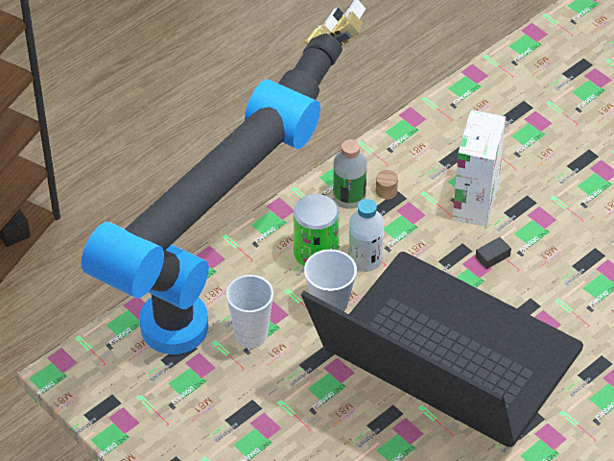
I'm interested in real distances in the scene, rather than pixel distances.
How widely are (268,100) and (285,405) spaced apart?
47.3cm

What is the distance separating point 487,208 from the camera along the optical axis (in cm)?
326.9

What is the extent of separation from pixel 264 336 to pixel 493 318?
367 mm

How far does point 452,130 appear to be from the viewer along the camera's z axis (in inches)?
135.57

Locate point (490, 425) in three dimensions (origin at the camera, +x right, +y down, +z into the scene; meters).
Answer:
(0.275, 0.292, 2.980)

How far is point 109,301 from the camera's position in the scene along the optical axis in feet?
14.22

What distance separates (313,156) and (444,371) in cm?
178.9

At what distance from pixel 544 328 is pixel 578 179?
33.6 centimetres

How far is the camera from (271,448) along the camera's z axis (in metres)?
3.03

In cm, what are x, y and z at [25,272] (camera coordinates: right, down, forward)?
(-62.1, 9.2, 438.6)

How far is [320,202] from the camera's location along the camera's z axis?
125.78 inches

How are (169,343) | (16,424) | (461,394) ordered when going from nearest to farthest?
(461,394), (169,343), (16,424)

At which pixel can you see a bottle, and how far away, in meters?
(366, 236), 3.176 meters

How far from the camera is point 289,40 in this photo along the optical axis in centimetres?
484.3

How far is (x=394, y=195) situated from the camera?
10.975 feet

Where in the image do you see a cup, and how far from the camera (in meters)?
[331,277], 3.201 meters

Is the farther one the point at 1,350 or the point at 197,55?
the point at 197,55

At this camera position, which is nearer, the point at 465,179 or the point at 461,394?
the point at 461,394

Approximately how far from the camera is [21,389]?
4.19m
